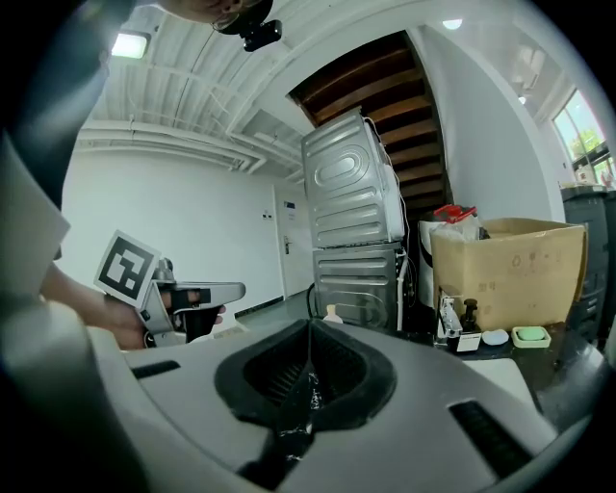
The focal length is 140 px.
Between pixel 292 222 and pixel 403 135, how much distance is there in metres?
2.270

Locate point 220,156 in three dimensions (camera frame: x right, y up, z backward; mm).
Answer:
(-1332, 1363, -1783)

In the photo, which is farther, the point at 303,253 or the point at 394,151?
the point at 303,253

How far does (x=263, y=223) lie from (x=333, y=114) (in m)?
1.842

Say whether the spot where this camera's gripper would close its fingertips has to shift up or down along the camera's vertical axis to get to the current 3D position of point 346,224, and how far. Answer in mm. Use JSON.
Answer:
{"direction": "up", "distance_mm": 175}

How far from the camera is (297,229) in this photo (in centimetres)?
294.4

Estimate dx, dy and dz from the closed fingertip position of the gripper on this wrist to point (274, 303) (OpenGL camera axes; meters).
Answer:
(-0.587, -0.926, -2.260)

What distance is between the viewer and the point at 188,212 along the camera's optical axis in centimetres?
151.2

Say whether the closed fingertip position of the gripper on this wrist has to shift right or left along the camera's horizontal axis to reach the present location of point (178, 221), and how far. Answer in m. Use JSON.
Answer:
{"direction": "left", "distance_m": 1.604}

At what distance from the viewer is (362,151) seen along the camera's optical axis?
2.246 feet

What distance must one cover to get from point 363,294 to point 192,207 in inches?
83.84

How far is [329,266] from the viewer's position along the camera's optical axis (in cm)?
87.2

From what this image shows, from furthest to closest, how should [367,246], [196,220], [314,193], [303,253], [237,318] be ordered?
[303,253], [237,318], [196,220], [314,193], [367,246]

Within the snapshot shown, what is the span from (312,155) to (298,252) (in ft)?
7.064

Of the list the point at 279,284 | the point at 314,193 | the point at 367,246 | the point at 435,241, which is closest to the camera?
the point at 435,241

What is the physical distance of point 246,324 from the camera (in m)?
1.668

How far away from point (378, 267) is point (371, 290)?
13.3 centimetres

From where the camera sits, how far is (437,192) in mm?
1584

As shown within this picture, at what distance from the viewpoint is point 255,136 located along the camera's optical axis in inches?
58.31

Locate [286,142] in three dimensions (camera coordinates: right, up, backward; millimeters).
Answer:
(-368, 1674, -2011)

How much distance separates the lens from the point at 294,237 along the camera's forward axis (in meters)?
2.838

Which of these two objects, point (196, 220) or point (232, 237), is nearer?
point (196, 220)

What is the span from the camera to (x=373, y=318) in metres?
0.710

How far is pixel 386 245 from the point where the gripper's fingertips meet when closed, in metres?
0.676

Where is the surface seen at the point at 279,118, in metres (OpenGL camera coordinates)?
(-0.340, 1.462, -1.326)

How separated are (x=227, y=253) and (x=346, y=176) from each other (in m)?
1.826

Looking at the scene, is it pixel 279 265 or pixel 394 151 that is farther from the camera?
pixel 279 265
